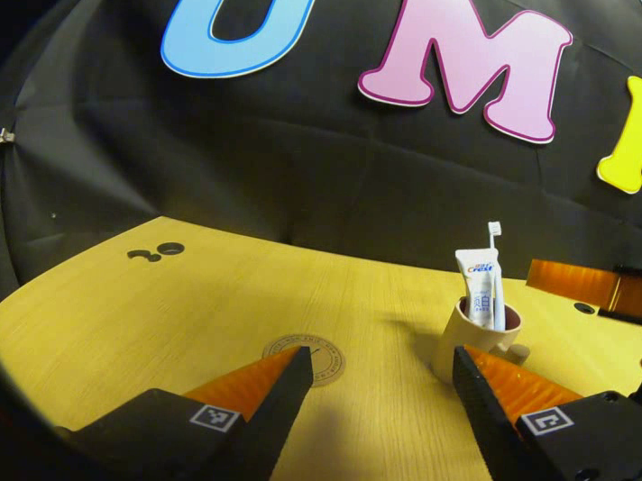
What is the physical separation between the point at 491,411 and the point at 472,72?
49.6cm

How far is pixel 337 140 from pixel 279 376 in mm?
414

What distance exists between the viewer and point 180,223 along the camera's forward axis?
57.4 cm

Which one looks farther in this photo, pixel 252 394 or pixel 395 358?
pixel 395 358

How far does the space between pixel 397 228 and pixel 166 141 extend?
0.490 m

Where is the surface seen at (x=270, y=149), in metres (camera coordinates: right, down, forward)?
(-0.093, -0.173, 0.467)

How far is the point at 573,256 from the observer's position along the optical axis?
453mm

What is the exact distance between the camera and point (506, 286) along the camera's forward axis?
18.55 inches

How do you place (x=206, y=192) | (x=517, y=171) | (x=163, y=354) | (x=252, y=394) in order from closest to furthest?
(x=252, y=394)
(x=163, y=354)
(x=517, y=171)
(x=206, y=192)

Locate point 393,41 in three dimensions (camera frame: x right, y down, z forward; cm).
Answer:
(9.1, -35.0, 33.8)

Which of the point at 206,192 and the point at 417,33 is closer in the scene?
the point at 417,33

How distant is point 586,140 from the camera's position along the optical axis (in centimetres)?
33.7

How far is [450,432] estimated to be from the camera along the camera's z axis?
0.188 meters

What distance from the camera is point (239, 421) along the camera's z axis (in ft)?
0.257

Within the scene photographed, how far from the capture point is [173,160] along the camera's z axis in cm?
50.1

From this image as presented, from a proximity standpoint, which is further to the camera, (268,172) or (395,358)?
(268,172)

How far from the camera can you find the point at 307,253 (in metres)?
0.535

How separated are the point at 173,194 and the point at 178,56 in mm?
311

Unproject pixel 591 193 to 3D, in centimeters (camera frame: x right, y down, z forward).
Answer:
(53.3, -10.5, 38.0)

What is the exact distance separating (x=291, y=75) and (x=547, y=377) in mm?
611

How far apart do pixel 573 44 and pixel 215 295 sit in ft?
2.549

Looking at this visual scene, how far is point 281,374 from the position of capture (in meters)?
0.122

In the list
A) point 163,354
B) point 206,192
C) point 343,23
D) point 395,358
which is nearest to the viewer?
point 163,354
